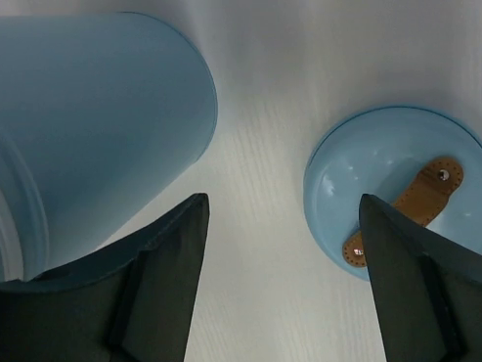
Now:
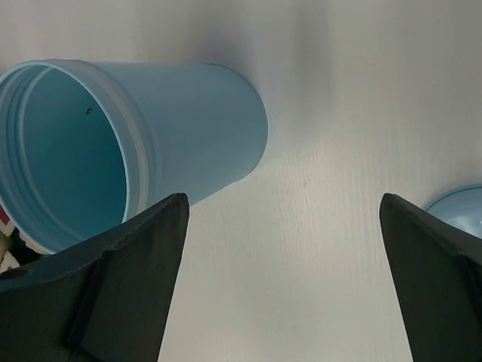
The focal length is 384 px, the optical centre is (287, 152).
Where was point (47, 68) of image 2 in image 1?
out of view
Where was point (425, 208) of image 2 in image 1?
[318, 144]
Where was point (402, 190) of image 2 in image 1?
[287, 125]
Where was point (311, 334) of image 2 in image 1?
[216, 306]
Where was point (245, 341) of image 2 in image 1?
hidden
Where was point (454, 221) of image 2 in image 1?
[347, 156]
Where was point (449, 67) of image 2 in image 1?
out of view
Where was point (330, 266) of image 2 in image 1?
[222, 228]
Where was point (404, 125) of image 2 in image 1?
[276, 41]
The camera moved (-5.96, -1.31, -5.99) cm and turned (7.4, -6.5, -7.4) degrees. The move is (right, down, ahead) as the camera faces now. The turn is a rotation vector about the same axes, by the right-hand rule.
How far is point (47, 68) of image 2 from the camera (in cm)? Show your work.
Match in image 1: out of view, so can't triangulate
Depth ≈ 20.1 cm
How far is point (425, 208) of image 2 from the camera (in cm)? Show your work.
Match in image 1: (318, 144)
Lens distortion: small
With the camera's turn undone = (318, 144) rotated by (-7.4, 6.5, 7.4) degrees = (360, 201)
Shift in x = 360 - 425 = -65 px
Pixels from centre = 360 - 287 = 73 px
Depth = (focal length · move right - pixels from centre · move ahead) / shift = (384 · (-5.96) - 73 · (-5.99)) / (-65) = (-2288.64 - (-437.27)) / (-65) = -1851.37 / (-65) = 28.5 cm
